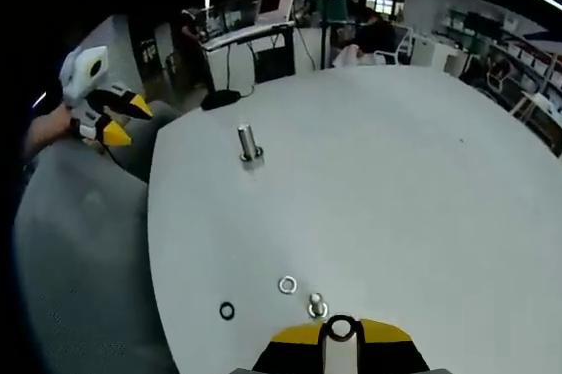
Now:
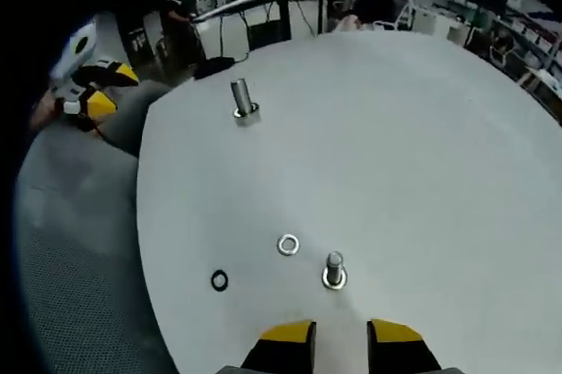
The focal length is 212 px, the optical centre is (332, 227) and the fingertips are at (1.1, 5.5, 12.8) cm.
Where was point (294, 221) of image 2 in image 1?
[294, 262]
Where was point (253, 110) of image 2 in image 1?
[258, 154]
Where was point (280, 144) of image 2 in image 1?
[282, 191]
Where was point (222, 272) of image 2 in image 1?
[229, 304]
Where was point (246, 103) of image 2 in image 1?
[251, 148]
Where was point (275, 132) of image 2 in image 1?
[278, 176]
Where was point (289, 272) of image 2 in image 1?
[288, 307]
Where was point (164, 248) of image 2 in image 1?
[175, 277]
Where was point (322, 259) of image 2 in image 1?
[307, 298]
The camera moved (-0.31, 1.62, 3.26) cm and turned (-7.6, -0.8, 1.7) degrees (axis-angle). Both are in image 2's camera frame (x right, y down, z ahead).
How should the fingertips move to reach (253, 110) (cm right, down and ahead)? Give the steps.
Match in image 1: (258, 154)
Lens distortion: too large to triangulate
Depth ≈ 23.7 cm
Right of the camera ≈ -10.5 cm
Down from the camera ≈ -15.7 cm
Offset = (right, down, depth) − fingertips = (-10.5, -15.7, 23.7) − (1.1, 5.5, 12.8) = (-11.6, -21.2, 10.9) cm
Between the fingers? no
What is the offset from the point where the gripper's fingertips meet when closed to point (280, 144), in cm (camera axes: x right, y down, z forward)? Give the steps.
Match in image 1: (282, 191)
Lens distortion: too large to triangulate
Depth ≈ 23.1 cm
Right of the camera ≈ -6.1 cm
Down from the camera ≈ -9.8 cm
Offset = (right, down, depth) − fingertips = (-6.1, -9.8, 23.1) − (1.1, 5.5, 12.8) = (-7.2, -15.3, 10.3) cm
Between the fingers? no
